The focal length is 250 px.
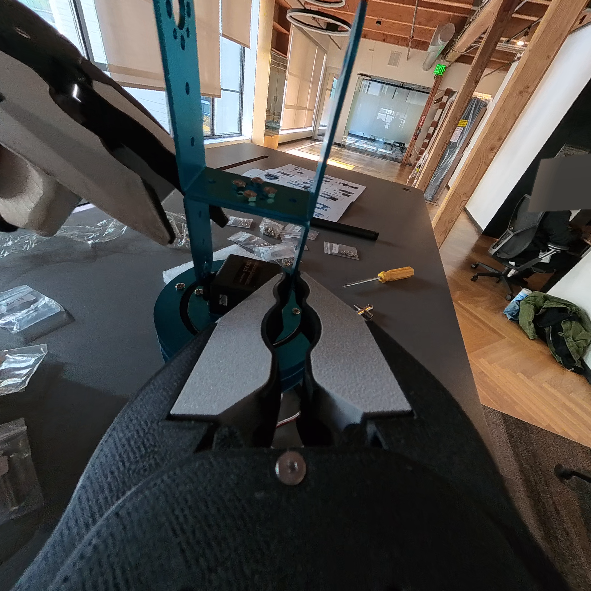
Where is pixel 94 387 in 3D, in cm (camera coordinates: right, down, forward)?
(-15.3, 7.0, 18.8)

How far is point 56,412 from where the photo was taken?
0.17 metres

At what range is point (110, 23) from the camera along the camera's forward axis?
2.81 meters

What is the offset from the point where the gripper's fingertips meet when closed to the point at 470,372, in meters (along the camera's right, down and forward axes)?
(0.194, 0.098, 0.119)

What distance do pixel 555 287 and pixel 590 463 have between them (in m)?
1.91

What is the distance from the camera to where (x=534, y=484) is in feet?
4.33

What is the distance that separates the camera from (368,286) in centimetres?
36.8

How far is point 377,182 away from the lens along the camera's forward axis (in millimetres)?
930

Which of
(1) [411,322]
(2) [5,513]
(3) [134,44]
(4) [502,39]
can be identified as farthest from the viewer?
(4) [502,39]

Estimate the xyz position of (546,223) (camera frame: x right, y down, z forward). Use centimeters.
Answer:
(239.4, -68.9, 236.7)

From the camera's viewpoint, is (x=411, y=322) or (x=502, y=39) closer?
(x=411, y=322)

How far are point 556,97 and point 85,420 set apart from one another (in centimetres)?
630.0

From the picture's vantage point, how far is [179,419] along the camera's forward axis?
63 millimetres

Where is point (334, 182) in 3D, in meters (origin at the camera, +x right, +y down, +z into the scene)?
(0.125, -0.368, 0.804)

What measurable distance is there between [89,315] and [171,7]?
0.821ft

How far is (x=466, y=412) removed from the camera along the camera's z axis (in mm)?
233

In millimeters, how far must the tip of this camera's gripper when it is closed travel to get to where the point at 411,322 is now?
232

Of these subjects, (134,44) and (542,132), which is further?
(542,132)

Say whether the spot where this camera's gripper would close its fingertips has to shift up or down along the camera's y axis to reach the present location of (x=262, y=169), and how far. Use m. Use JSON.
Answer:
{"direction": "up", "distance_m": 0.375}

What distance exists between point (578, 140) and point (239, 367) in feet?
19.37

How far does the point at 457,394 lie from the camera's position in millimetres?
247

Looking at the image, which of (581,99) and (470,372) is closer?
(470,372)

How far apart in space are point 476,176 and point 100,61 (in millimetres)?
4393

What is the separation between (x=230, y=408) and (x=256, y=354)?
20 mm

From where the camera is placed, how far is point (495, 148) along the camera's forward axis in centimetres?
218.3

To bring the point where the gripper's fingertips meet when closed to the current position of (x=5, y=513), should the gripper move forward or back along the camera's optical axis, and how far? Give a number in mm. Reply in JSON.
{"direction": "back", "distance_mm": 24}

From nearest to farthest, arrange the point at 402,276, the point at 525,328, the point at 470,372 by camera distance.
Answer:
the point at 470,372 < the point at 402,276 < the point at 525,328
